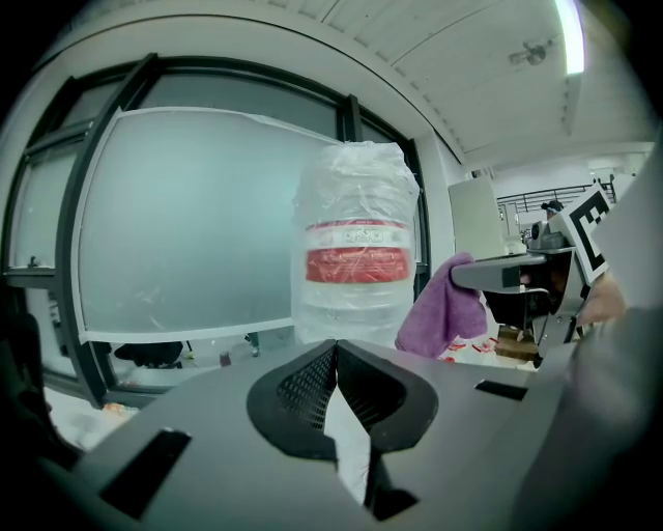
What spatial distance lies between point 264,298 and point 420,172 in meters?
1.876

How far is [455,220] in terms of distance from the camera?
1204mm

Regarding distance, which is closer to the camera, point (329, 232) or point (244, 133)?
point (329, 232)

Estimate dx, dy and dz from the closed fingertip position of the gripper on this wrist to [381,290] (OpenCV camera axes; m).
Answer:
(0.065, -0.015, 0.111)

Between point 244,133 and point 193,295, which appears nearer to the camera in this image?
point 193,295

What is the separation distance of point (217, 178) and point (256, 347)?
0.926 metres

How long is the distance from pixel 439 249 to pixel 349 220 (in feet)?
5.010

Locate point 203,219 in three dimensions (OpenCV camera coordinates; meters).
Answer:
(-0.594, -0.210, 0.591)

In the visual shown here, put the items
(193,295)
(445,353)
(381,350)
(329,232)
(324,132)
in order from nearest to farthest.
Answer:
1. (381,350)
2. (329,232)
3. (193,295)
4. (445,353)
5. (324,132)

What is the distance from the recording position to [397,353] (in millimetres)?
78

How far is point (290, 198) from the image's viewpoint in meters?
0.811

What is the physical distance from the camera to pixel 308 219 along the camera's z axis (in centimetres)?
23.9

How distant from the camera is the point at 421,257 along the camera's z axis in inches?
57.34

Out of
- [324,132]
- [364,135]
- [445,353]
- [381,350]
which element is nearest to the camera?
[381,350]

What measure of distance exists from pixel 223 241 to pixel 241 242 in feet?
0.289

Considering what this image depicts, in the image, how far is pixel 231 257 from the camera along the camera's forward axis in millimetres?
663

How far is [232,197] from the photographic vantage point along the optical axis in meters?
0.658

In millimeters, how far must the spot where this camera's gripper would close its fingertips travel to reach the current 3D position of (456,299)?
140

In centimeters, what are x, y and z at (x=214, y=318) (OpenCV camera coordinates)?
(-54.6, 25.4, 61.0)

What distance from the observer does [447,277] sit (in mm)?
160

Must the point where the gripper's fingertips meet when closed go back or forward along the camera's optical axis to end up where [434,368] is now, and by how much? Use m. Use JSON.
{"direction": "back", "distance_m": 0.054}

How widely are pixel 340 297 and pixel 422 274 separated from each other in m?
1.549

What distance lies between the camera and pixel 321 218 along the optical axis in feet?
0.741

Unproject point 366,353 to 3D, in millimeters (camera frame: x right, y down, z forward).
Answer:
(20, 51, 82)

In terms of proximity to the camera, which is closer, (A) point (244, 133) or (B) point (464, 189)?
(A) point (244, 133)

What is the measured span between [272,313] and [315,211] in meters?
0.681

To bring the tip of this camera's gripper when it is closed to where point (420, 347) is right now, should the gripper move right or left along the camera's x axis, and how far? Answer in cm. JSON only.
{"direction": "right", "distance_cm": 10.4}
